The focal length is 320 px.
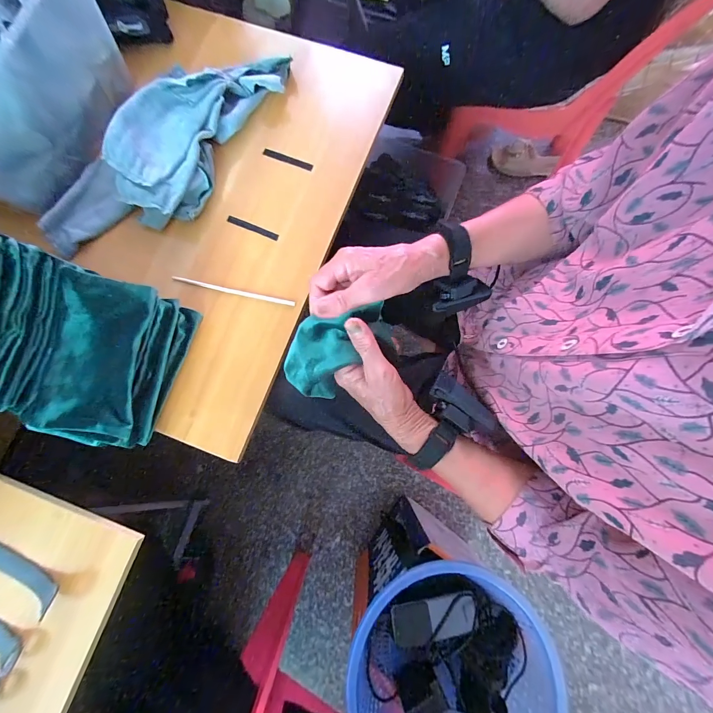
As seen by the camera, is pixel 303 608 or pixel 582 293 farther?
pixel 303 608

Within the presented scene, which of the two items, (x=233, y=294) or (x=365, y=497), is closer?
(x=233, y=294)

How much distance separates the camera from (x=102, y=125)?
0.441 meters

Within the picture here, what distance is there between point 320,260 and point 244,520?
715 mm

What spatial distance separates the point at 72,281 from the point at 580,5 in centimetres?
75.0

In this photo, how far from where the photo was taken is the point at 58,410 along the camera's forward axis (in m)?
0.343

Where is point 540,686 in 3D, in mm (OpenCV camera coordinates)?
(254, 454, 447)

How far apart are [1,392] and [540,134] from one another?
103.4cm

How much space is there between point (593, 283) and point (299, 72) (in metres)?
0.511

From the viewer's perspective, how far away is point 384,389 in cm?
32.4

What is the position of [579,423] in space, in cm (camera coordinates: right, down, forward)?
(17.4, 5.2, 25.2)

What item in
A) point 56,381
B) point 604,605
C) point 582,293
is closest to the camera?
point 604,605

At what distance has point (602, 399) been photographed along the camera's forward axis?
0.225m

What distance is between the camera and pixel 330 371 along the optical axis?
34.1 centimetres

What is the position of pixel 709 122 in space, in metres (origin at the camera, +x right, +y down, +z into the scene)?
(0.210, -0.139, 0.193)

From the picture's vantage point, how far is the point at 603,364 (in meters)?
0.224

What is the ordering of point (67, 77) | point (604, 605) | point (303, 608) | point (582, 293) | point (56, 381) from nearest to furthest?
point (604, 605) → point (582, 293) → point (56, 381) → point (67, 77) → point (303, 608)

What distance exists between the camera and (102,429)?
13.65 inches

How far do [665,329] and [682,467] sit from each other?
3.15 inches

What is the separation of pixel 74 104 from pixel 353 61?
379mm

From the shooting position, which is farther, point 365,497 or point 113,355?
point 365,497

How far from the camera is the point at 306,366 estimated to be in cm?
34.9

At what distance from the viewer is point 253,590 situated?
0.778 meters
